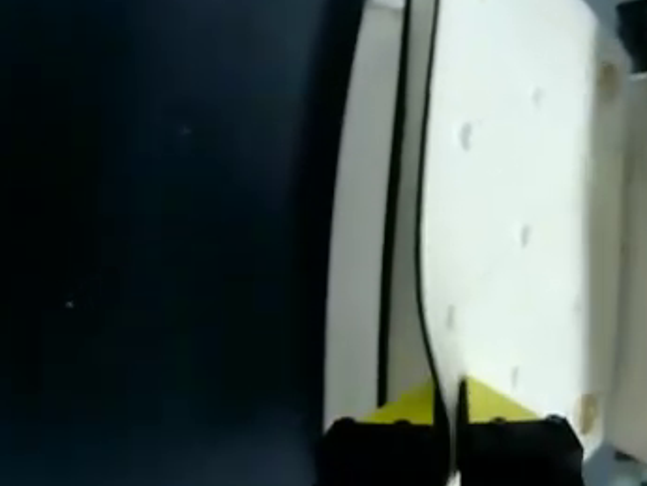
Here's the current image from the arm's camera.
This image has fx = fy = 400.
What's the depth to the spot at (638, 34)? Answer in centimeters. Return JSON.
=> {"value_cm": 230.2}
which of the spot at (259, 364) and the spot at (477, 68) does the camera see from farther away
Return JSON.
=> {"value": "spot at (259, 364)"}
Depth-wise, how much farther is the spot at (619, 348) than the spot at (552, 55)? Answer in centimeters. Return JSON.
=> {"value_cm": 2.8}
